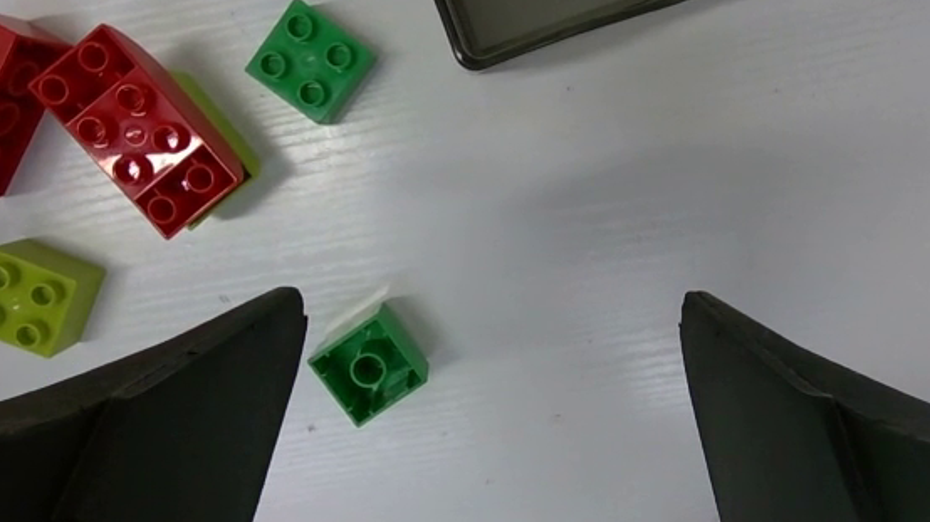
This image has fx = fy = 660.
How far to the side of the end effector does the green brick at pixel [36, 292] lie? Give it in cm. left 16.3 centimetres
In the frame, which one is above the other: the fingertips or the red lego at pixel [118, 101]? the red lego at pixel [118, 101]
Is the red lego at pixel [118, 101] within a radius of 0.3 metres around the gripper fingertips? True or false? true
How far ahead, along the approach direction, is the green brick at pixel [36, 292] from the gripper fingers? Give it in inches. 1.8 inches
